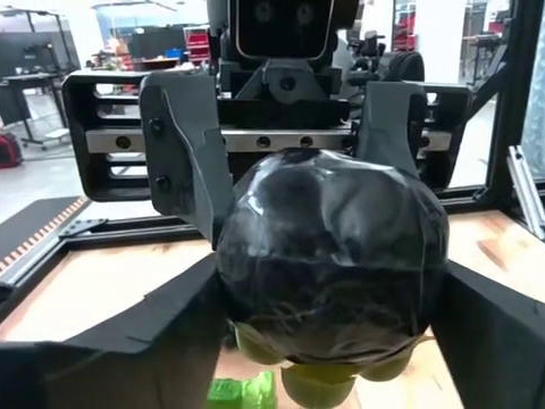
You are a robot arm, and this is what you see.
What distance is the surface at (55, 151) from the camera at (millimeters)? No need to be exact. 4781 mm
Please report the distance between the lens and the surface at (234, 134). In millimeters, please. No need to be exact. 164 mm
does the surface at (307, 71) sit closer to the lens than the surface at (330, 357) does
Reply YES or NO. NO
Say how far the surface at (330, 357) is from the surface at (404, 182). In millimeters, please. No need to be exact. 44 mm
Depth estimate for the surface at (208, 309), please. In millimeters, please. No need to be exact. 83 mm
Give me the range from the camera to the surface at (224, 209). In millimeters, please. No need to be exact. 113 mm
